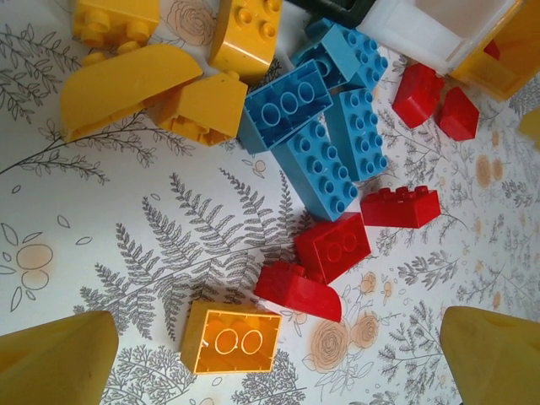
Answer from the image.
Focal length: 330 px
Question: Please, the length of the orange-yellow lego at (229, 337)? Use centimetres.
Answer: 5.1 centimetres

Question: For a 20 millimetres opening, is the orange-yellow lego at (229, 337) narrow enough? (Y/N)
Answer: N

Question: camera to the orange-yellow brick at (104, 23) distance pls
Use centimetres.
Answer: 13.4 centimetres

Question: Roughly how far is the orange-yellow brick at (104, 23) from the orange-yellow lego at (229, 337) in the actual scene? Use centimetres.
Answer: 15.8 centimetres

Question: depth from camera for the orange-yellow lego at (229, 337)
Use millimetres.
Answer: 174 millimetres

